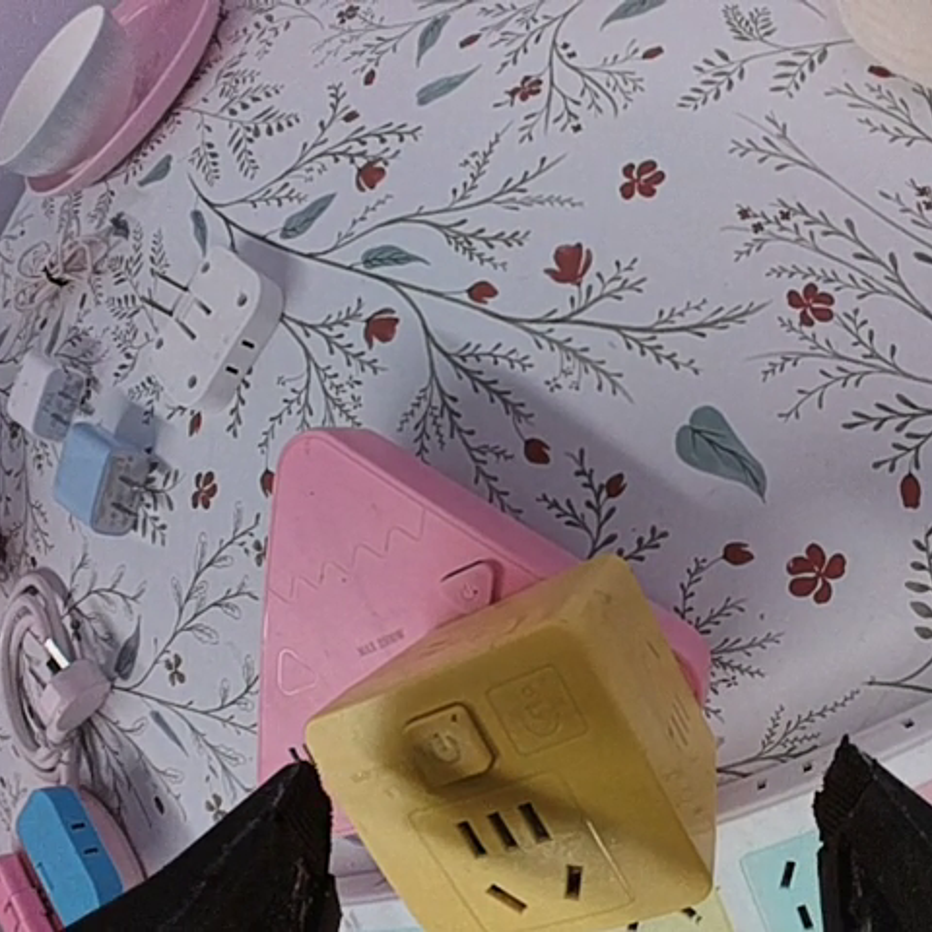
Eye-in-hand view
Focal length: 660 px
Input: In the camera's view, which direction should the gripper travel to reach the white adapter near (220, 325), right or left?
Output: left
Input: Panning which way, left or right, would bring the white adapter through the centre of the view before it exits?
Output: left
